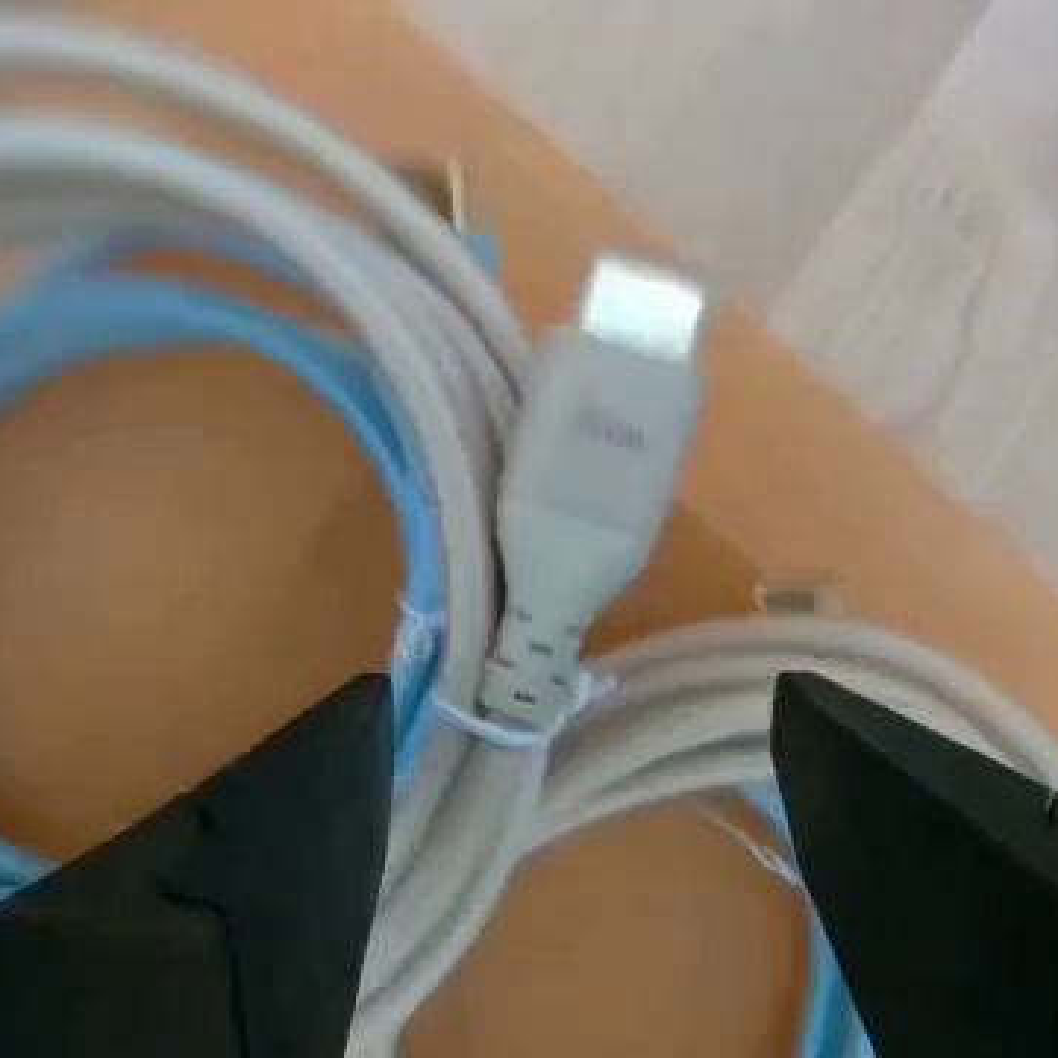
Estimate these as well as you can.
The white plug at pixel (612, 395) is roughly 2.0 cm across.
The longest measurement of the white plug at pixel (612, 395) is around 5.6 cm.
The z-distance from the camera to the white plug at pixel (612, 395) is 11.0 cm.
